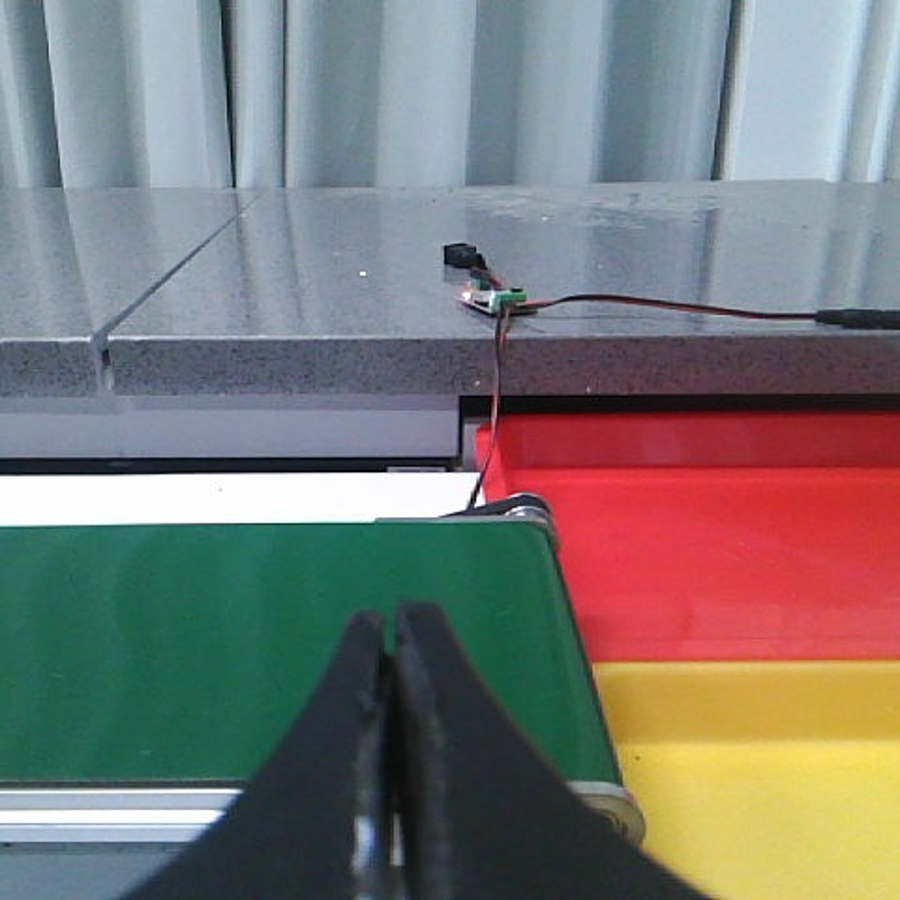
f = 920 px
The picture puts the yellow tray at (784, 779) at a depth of 35.0 cm.
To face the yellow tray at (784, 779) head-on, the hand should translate 14.6 cm right and 17.5 cm down.
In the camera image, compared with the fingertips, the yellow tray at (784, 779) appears lower.
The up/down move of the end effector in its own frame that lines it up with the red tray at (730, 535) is 16.8 cm down.
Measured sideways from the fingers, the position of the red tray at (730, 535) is 18.8 cm right.
